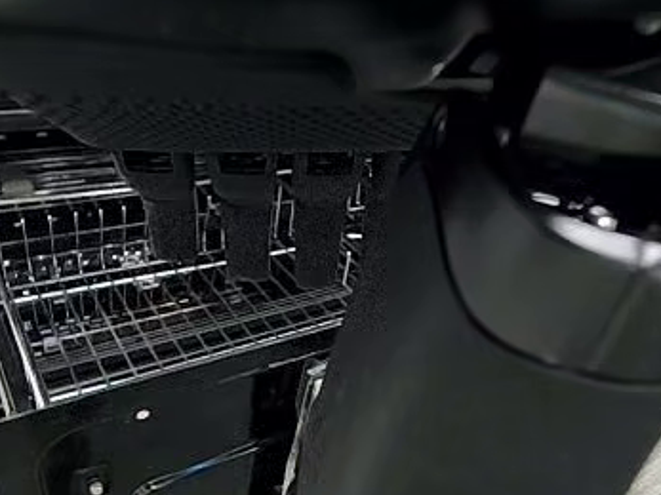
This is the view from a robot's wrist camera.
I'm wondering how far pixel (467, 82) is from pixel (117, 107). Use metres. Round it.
0.04 metres

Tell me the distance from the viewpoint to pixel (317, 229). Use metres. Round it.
0.15 metres

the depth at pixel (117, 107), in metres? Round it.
0.07 metres

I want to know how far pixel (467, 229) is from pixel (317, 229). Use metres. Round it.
0.09 metres

